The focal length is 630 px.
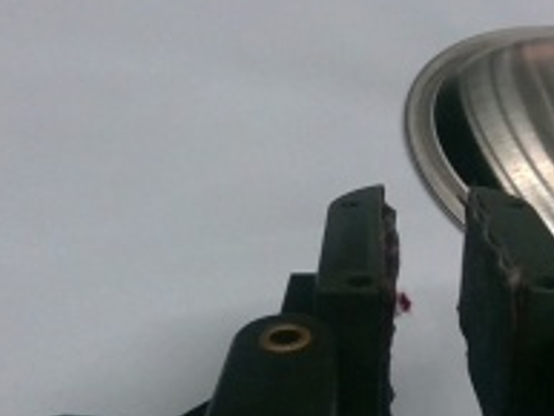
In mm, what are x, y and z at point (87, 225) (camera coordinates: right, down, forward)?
(-48, 5, 168)

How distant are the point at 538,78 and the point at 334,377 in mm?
182

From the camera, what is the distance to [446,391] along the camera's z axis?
0.13 meters

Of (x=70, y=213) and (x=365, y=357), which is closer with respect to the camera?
(x=365, y=357)

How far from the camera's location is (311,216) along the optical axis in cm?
17.0

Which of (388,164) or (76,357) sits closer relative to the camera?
(76,357)

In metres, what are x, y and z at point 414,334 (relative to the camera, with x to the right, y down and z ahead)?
(0.032, 0.029, 0.142)

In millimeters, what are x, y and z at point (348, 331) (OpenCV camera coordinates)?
(9, 15, 75)

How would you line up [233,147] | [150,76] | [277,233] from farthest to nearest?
1. [150,76]
2. [233,147]
3. [277,233]

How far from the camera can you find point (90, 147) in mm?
189

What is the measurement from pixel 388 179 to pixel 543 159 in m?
0.05

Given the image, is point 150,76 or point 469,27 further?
point 469,27

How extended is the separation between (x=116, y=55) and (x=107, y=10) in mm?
32

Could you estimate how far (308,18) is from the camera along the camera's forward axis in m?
0.25

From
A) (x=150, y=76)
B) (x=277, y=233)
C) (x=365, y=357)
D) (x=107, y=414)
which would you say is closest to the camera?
(x=365, y=357)

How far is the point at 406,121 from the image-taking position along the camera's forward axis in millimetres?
197

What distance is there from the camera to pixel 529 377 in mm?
75

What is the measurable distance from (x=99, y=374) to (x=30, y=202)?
0.06m

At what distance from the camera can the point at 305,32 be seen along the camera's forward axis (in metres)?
0.24

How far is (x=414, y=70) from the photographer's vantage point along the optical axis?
0.22 m

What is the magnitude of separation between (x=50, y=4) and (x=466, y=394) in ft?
0.68

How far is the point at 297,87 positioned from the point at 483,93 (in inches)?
2.49

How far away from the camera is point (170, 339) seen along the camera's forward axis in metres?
0.14
